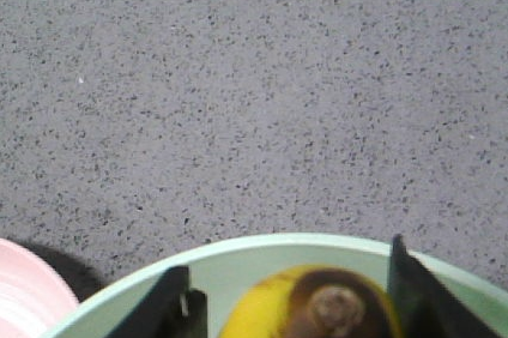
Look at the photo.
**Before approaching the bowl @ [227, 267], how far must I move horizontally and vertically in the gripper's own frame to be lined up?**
Left 2.0 cm, down 2.3 cm.

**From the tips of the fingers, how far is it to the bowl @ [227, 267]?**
Roughly 5.9 cm.

